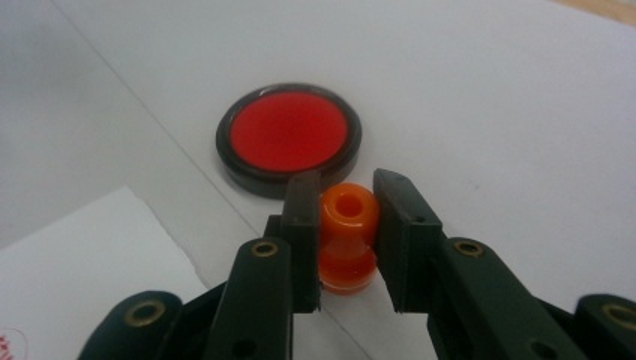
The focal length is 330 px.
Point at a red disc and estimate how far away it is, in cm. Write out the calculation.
Position in the image: (288, 132)
Opposite edges: (230, 132), (347, 132)
Size in the image = 347 - 230 = 117 px
Actual size ≈ 5.5 cm
Depth = focal length × actual size / size in the image = 330 × 5.5 / 117 = 15.5 cm
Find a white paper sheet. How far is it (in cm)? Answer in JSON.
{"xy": [104, 255], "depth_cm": 12.9}
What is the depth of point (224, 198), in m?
0.146
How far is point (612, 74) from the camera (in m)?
0.199
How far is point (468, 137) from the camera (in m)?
0.167
